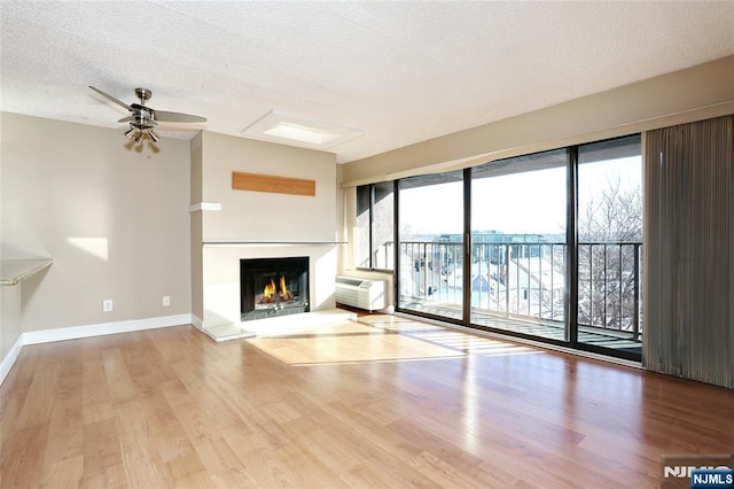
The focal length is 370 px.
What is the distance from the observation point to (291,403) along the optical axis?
8.48 ft

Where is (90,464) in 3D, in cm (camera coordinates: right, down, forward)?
(-142, 113, 190)

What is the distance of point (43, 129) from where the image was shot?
404 centimetres

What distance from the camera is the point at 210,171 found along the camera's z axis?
455 cm

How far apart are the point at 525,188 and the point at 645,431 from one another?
263 centimetres

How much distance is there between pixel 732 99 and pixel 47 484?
15.8 ft

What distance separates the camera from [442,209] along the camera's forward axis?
511 cm

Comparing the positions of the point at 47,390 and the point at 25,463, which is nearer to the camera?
the point at 25,463

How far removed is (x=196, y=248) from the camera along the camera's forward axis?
4754mm

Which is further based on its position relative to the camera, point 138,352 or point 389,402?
point 138,352

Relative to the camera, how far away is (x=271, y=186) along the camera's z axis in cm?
502

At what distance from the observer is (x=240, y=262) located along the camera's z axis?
4816 mm

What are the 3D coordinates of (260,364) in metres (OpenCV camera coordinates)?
(-0.97, 1.10, 3.38)

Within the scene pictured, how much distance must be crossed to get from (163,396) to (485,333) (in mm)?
3372

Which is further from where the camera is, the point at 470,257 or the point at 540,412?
the point at 470,257

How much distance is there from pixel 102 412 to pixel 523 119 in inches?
176

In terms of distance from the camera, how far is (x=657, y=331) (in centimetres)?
309

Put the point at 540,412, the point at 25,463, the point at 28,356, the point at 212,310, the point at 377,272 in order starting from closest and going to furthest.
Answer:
the point at 25,463, the point at 540,412, the point at 28,356, the point at 212,310, the point at 377,272

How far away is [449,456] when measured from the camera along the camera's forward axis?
1.95m

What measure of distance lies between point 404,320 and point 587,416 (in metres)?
2.95

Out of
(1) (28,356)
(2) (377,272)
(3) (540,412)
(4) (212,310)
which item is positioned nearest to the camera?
(3) (540,412)

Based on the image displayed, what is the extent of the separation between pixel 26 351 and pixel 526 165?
220 inches

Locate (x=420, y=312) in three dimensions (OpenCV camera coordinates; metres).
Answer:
(0.77, 0.99, 5.35)
